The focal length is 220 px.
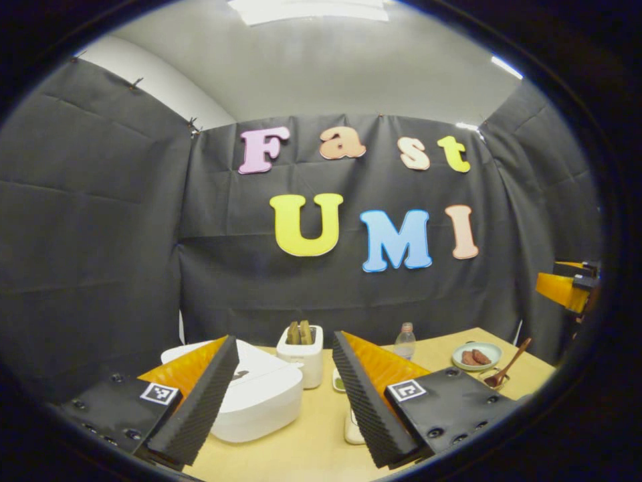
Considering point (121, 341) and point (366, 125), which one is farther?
point (366, 125)

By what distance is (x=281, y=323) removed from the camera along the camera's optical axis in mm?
923

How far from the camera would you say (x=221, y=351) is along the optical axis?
0.108 meters

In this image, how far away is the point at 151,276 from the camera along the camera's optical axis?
0.793m

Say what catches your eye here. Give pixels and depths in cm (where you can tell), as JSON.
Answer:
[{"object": "plate", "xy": [476, 355]}, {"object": "white rice cooker", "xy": [260, 395]}, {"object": "chopstick holder", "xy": [495, 381]}, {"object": "table", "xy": [313, 448]}, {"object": "bottle", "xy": [405, 339], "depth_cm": 50.0}, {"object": "toaster", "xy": [303, 361], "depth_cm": 49.4}]

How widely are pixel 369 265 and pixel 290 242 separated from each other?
1.254ft

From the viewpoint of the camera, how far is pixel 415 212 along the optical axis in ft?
3.147

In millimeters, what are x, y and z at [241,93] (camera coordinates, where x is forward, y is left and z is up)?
(2141, 967, 2350)

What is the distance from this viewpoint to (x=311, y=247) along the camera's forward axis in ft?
3.197

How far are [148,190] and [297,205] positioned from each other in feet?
2.595

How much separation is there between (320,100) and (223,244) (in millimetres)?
2532

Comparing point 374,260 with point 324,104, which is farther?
point 324,104

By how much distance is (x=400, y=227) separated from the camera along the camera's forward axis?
95.8 cm

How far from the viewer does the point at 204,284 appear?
962mm

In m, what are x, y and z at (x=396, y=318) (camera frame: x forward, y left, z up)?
(0.877, -0.356, -0.389)

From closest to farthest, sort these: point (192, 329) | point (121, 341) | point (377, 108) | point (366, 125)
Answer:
point (121, 341)
point (192, 329)
point (366, 125)
point (377, 108)

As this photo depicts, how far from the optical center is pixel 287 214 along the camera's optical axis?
39.56 inches

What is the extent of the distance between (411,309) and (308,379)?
0.591 m
